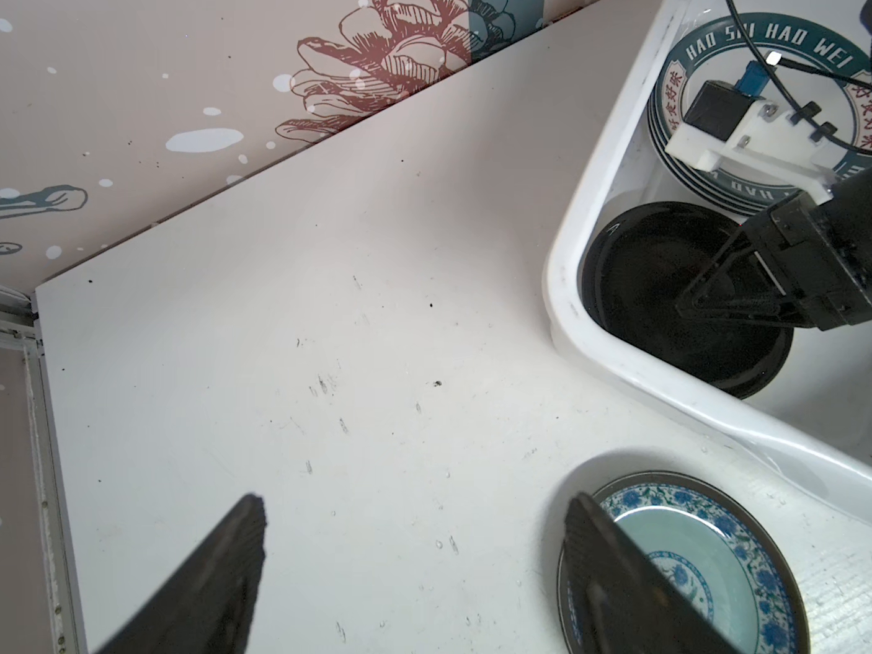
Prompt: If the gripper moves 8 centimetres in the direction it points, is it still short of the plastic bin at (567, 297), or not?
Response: Yes

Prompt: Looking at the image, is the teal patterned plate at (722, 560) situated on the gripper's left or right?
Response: Right

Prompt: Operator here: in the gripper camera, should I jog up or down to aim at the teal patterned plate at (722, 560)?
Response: Down

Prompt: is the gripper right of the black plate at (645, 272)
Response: No

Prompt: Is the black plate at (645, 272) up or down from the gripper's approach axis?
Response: Down

